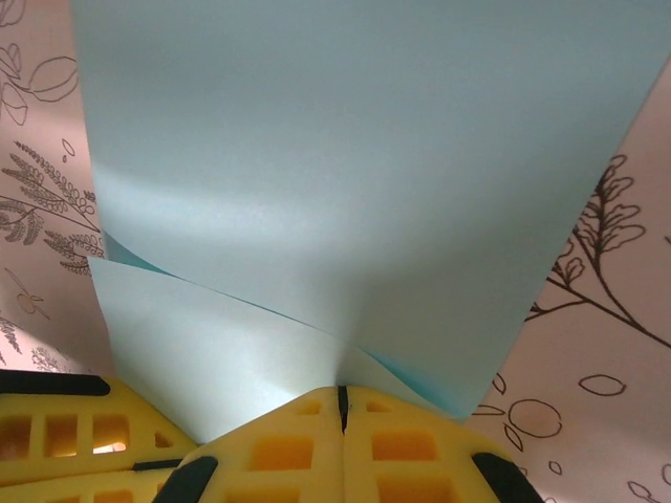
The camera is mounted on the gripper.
Give the pixel coordinates of the paper. Answer: (345, 177)
